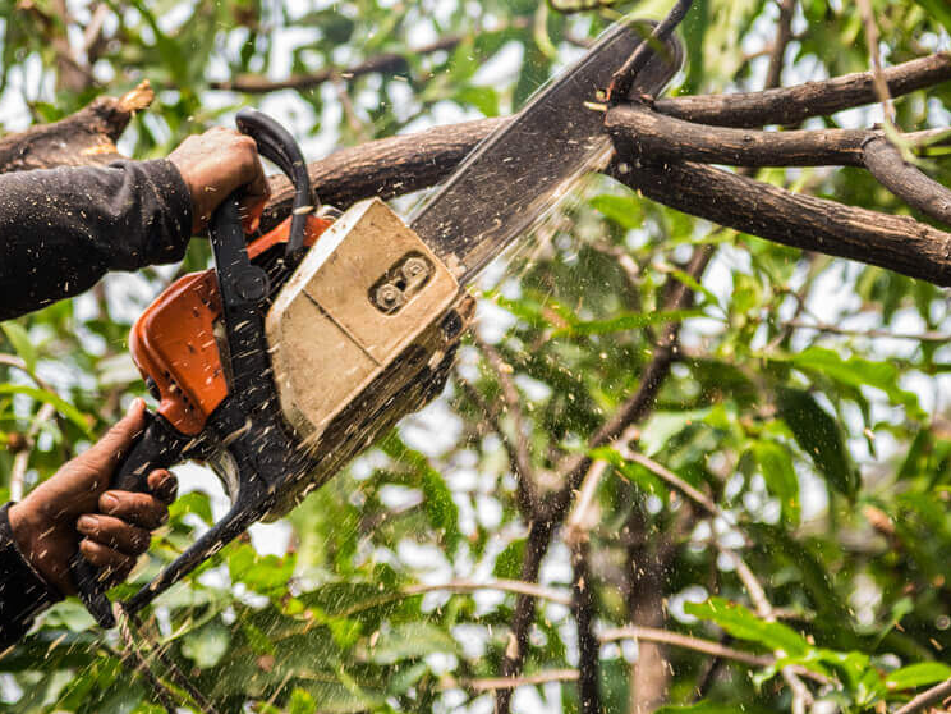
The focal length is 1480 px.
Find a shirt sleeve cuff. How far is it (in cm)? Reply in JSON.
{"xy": [9, 568], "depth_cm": 144.9}
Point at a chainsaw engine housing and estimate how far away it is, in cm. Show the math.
Position in the image: (361, 334)
Endpoints: (286, 508), (402, 222)
Size in pixels = √((402 - 286)² + (508 - 222)²) = 309 px
Real size ≈ 28.2 cm
Distance = focal length × real size / size in pixels = 1480 × 28.2 / 309 = 135.1 cm
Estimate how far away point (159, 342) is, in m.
1.346
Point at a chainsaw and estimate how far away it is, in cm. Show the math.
Position in the image: (343, 307)
Endpoints: (72, 568), (649, 31)
Size in pixels = √((649 - 72)² + (568 - 31)²) = 788 px
Real size ≈ 72.9 cm
Distance = focal length × real size / size in pixels = 1480 × 72.9 / 788 = 136.9 cm
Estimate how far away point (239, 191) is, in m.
1.392
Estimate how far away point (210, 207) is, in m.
1.354
